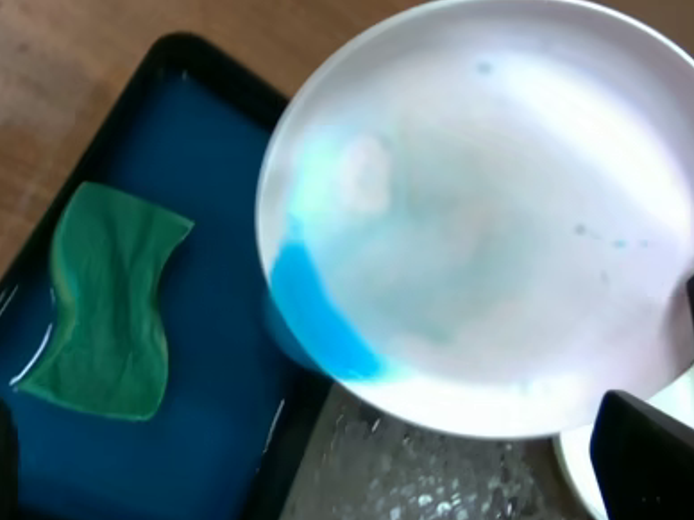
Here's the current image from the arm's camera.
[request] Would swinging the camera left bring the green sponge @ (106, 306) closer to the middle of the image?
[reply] yes
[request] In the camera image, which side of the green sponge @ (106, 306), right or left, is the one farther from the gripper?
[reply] left
